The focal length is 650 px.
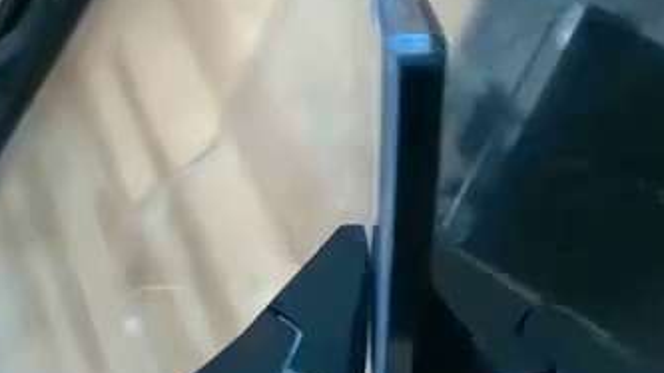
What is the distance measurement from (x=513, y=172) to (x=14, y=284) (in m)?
0.429

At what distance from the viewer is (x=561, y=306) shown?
22.4 cm

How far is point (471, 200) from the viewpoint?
9.78 inches

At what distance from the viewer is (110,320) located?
1.384ft

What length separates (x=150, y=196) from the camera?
1.291 feet

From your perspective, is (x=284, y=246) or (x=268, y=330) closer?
(x=268, y=330)

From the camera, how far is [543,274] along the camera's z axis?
0.228 m

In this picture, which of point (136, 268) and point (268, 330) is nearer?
point (268, 330)

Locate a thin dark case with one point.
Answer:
[389, 54]

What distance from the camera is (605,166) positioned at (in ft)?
0.707

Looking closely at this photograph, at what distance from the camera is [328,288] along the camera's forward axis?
0.264 feet

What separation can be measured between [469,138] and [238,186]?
13.9 centimetres

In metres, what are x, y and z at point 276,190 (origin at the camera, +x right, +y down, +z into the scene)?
(-0.028, 0.002, 0.323)

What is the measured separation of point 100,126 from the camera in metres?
0.432

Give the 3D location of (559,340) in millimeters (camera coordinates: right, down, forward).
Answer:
(23, 16, 67)

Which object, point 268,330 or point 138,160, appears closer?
point 268,330

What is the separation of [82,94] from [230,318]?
0.679ft

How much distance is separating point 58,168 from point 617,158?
0.388 m
